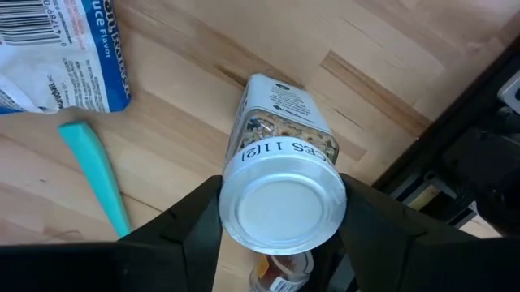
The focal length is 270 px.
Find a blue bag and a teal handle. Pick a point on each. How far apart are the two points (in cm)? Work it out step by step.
Blue bag: pixel (65, 53), depth ≈ 13.4 cm
Teal handle: pixel (93, 174), depth ≈ 19.9 cm
Gap across the image ≈ 7.4 cm
Depth gap = 19.9 − 13.4 = 6.5 cm
Straight-line distance = √(gap across the image² + depth gap²) = √(7.4² + 6.5²) = 9.8 cm
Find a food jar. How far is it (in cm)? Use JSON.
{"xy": [284, 174], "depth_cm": 8.5}
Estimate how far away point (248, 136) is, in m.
0.104
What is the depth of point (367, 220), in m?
0.084
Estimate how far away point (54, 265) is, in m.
0.035
